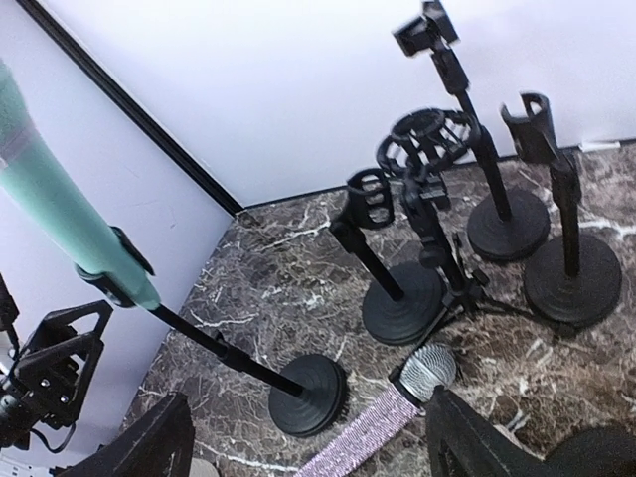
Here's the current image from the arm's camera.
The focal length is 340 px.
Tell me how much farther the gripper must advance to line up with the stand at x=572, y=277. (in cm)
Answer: ~16.5 cm
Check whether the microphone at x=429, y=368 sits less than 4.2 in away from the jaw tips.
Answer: no
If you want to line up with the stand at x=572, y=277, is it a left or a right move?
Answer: right
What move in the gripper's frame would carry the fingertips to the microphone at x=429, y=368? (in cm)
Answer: 11.2 cm right / 14.5 cm down / 14.7 cm forward
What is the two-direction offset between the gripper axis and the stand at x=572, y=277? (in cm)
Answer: 26.3 cm right / 6.3 cm down
